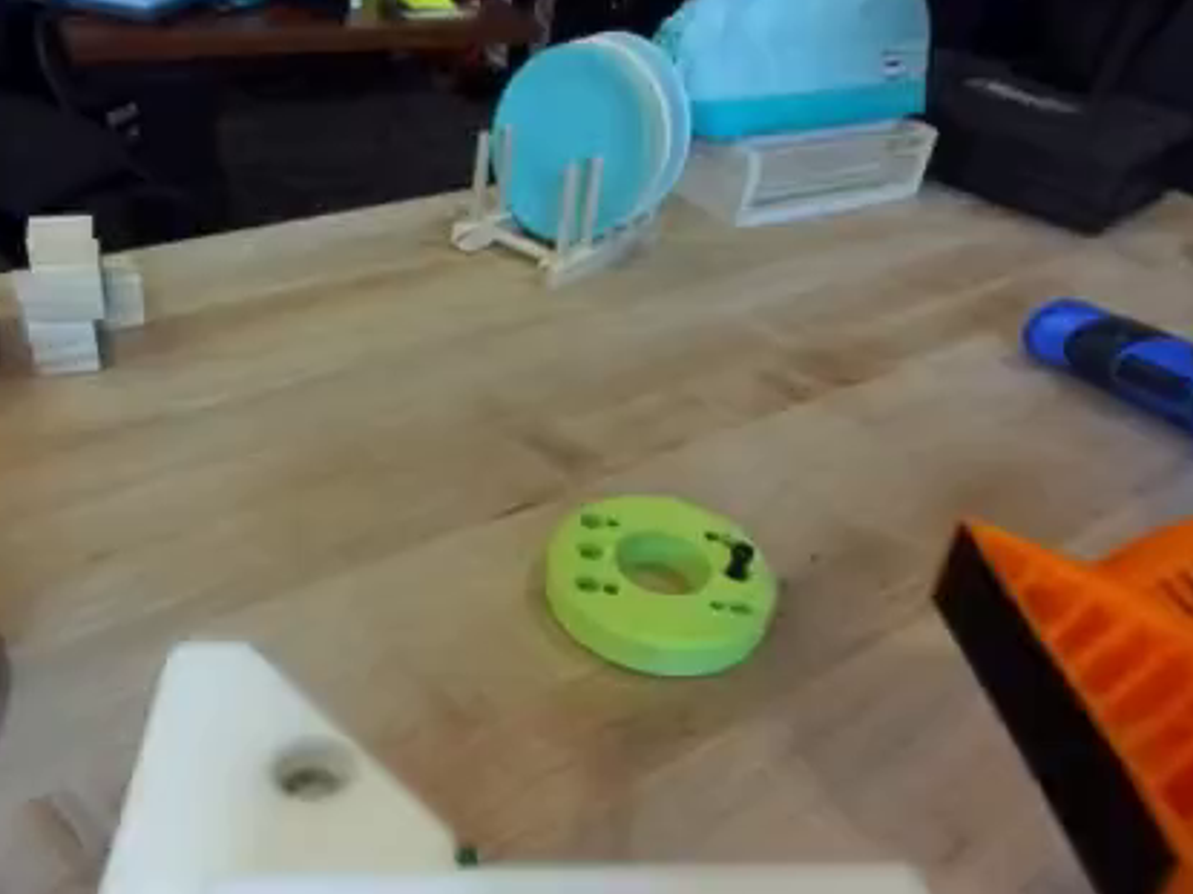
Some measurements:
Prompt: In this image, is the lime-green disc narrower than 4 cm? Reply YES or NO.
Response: NO

